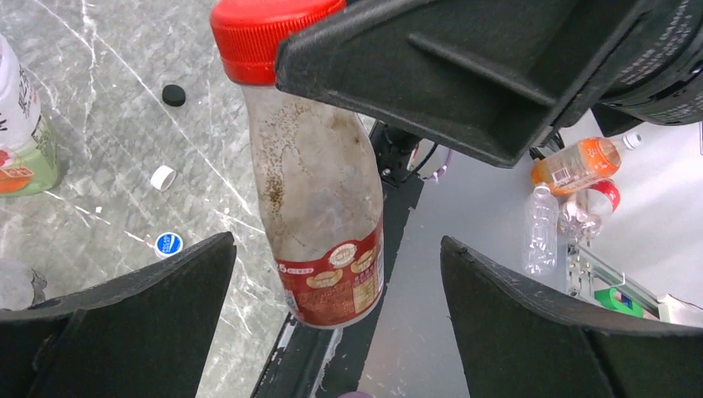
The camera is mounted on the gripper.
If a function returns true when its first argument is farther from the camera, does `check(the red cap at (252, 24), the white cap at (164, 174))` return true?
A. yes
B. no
B

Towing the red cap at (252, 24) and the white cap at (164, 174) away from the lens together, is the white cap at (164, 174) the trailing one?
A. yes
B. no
B

